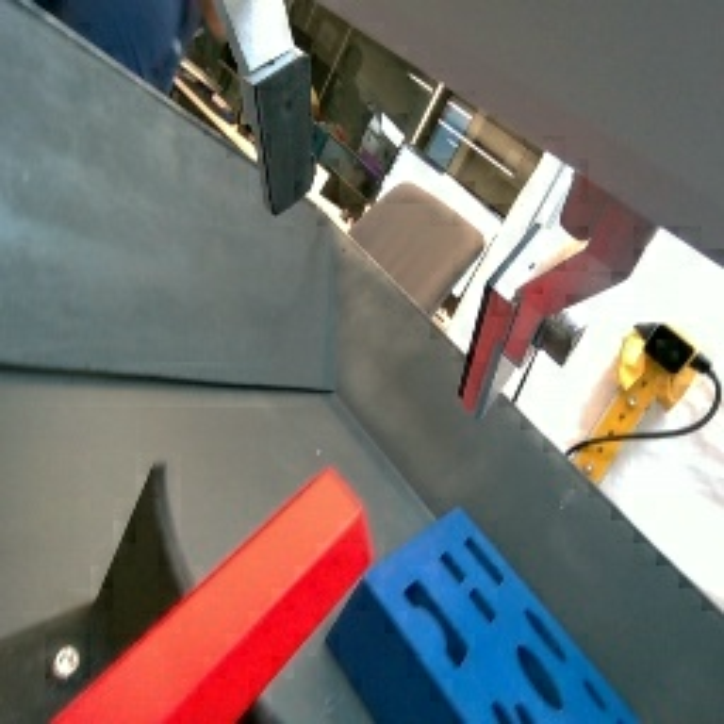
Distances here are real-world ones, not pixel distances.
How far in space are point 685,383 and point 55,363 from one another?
64.0cm

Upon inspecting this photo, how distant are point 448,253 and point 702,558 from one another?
738 millimetres

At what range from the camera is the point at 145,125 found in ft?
1.334

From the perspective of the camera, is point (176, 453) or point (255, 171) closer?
point (176, 453)

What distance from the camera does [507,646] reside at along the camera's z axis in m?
0.349

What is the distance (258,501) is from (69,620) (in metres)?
0.170

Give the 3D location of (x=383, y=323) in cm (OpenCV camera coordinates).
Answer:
(4.2, -4.1, 63.7)

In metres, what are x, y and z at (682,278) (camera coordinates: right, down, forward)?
(0.423, -0.080, 0.562)

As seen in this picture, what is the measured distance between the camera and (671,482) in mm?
532

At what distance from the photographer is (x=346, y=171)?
460.9 centimetres

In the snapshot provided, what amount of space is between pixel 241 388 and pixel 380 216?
0.938 m

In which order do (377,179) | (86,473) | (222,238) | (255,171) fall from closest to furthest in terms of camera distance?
(86,473)
(222,238)
(255,171)
(377,179)

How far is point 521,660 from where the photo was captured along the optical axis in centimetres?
36.8

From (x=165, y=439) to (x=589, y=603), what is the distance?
46.4cm

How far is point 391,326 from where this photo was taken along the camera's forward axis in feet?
2.071

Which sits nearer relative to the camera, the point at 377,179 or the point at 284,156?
the point at 284,156

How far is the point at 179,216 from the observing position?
428 millimetres

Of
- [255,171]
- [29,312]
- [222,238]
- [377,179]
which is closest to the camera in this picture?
[29,312]

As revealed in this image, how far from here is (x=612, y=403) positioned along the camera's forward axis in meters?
0.558

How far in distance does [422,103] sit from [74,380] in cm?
495.2

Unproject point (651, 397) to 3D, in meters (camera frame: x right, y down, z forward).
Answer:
(0.363, 0.033, 0.533)

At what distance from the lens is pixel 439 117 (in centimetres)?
488.7

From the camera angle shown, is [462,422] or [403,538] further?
[462,422]
